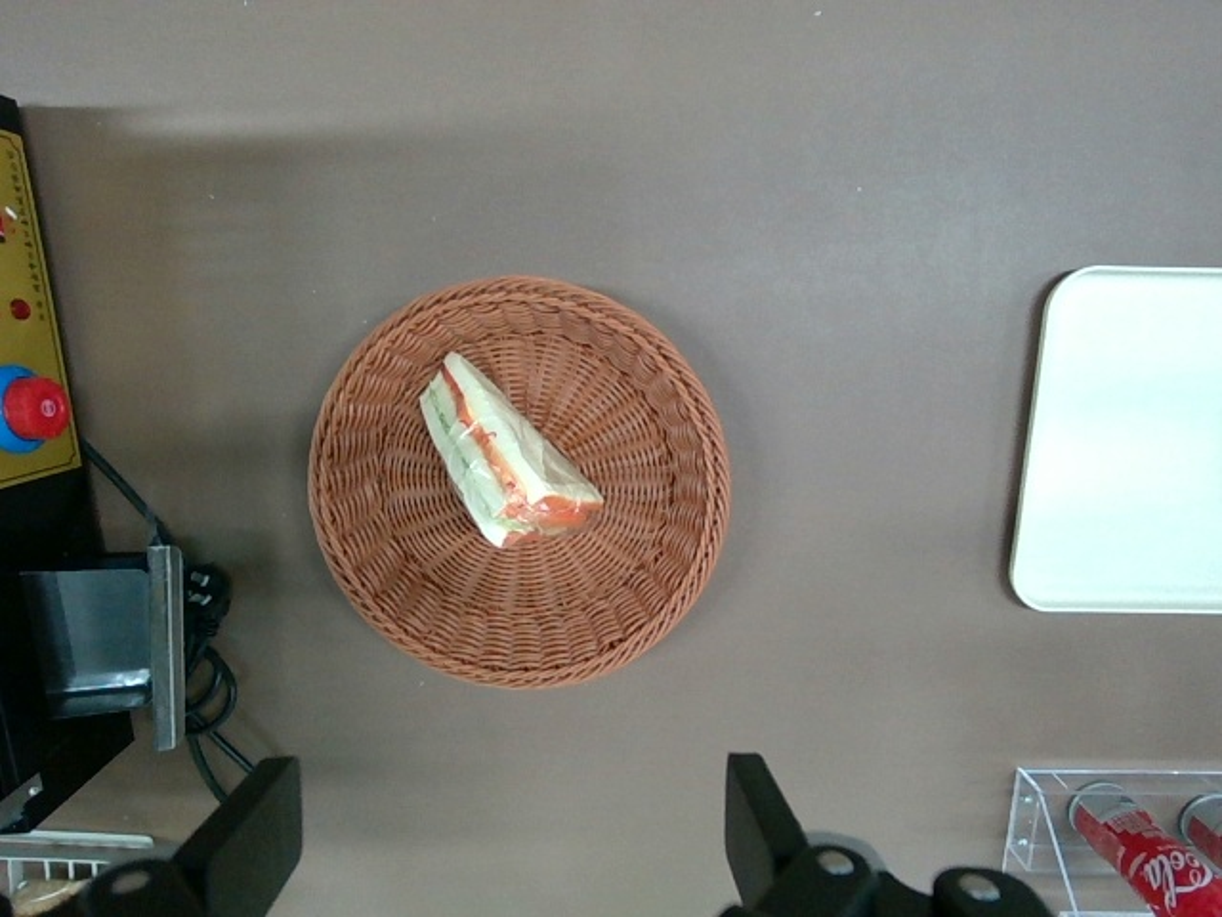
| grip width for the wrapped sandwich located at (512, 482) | 64 mm |
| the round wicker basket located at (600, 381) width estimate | 290 mm |
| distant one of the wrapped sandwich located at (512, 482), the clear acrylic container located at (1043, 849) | the clear acrylic container |
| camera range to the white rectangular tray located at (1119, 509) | 574 mm |
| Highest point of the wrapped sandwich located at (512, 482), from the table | 130 mm |
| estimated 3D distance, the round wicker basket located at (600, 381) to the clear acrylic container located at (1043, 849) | 549 mm |
